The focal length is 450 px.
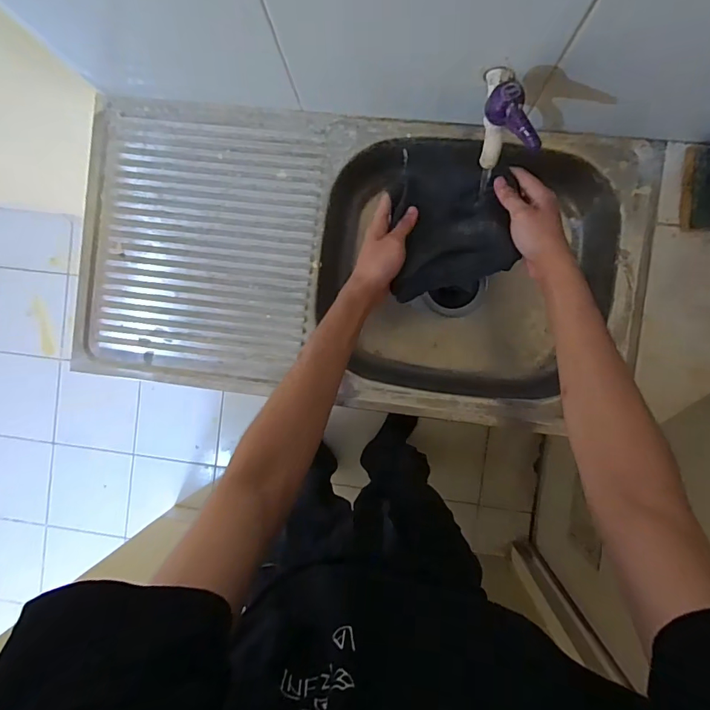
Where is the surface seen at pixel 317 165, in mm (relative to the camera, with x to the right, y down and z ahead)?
(-53, -270, 648)

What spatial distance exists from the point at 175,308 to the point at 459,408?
43.6 cm

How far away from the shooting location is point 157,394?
1.595 m

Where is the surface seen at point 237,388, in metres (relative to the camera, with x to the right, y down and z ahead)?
(-0.169, 0.049, 0.659)

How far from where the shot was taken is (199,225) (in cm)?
67.2

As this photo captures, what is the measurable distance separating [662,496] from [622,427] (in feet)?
0.228

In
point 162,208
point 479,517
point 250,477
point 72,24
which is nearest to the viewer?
point 250,477

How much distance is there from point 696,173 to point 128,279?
0.794 metres

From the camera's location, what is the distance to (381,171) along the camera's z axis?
745mm

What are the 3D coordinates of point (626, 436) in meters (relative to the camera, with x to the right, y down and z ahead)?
(0.254, 0.077, 0.427)

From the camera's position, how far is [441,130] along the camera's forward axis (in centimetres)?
62.9

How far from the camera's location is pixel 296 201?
65.2 centimetres

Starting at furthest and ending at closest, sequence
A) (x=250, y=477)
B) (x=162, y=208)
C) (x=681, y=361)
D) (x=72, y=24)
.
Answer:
(x=162, y=208) > (x=681, y=361) > (x=72, y=24) > (x=250, y=477)

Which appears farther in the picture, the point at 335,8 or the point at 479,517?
the point at 479,517

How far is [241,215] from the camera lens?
2.172 ft

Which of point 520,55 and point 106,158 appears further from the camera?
point 106,158

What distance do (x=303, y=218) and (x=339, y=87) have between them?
0.175m

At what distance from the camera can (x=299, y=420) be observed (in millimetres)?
477

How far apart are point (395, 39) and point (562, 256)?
1.100 ft

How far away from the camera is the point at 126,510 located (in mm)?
1624

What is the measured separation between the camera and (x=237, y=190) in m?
0.661

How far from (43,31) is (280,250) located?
0.359 meters

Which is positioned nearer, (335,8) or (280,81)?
(335,8)
